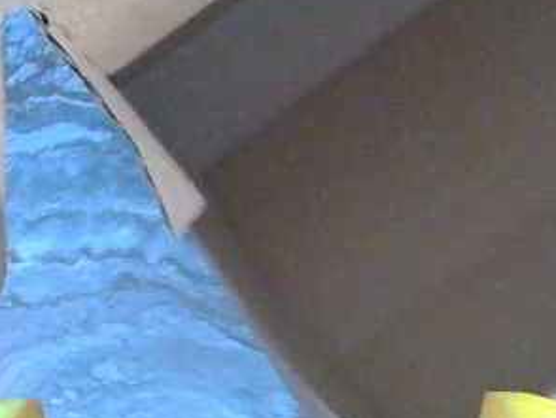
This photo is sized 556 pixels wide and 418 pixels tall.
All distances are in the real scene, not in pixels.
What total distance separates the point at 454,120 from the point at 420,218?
41 mm

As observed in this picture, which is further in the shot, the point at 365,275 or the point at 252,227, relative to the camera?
the point at 252,227

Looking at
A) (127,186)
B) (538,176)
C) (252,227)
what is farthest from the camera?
(127,186)

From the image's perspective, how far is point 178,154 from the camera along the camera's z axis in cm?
29.5

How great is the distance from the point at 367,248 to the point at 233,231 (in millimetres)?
51

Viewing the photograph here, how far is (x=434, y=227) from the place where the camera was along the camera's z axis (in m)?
0.26

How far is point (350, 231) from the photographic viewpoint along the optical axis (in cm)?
26.6

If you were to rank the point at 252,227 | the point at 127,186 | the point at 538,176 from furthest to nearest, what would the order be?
the point at 127,186 → the point at 252,227 → the point at 538,176

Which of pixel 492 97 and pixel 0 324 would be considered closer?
pixel 492 97

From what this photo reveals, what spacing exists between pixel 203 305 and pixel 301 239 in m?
0.05

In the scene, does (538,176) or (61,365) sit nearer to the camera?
(538,176)

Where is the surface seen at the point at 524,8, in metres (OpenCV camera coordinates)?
(0.095, -0.077, 0.284)

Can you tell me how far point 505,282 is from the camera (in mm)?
241

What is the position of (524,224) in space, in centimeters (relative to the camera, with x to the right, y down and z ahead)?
(8.1, 0.5, 24.7)

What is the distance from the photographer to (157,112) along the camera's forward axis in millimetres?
294

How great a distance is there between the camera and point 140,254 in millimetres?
293

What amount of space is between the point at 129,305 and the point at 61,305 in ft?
0.09

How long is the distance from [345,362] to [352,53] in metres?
0.12

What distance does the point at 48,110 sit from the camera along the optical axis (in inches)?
12.75

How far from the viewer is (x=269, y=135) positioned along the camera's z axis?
0.29 m

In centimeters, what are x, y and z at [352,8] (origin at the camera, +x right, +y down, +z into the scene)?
(3.0, -8.2, 29.8)

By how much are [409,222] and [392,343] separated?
0.04 meters

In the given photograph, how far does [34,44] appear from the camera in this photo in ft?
1.11
